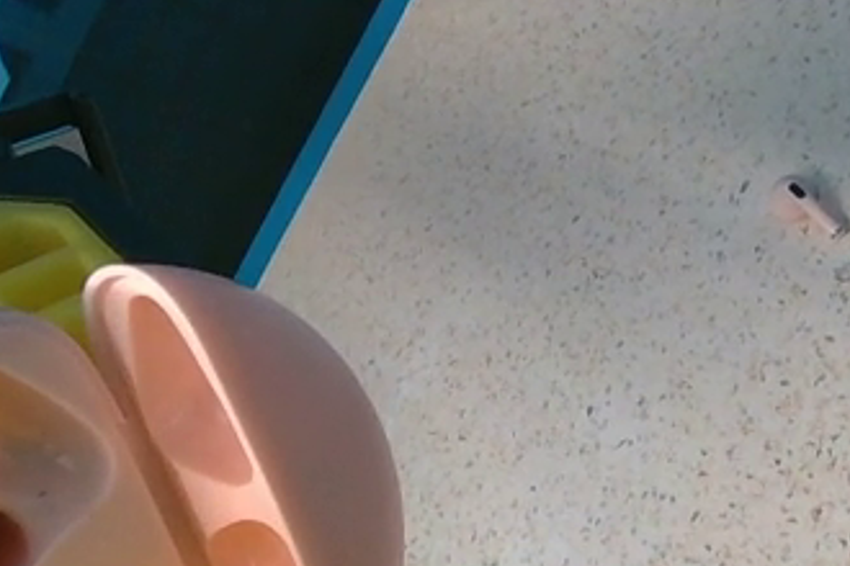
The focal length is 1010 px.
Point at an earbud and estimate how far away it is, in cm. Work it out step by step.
Pixel: (799, 199)
Opposite edges: (780, 179), (824, 233)
Apparent size = sqrt((824 - 780)^2 + (233 - 179)^2) = 70 px
True size: about 2.4 cm
Distance from the camera = focal length * true size / apparent size = 1010 * 2.4 / 70 = 34.6 cm
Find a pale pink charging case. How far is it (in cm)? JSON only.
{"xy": [78, 513], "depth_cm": 9.4}
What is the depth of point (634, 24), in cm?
47.9
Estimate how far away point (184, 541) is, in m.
0.10
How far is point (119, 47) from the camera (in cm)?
71.0
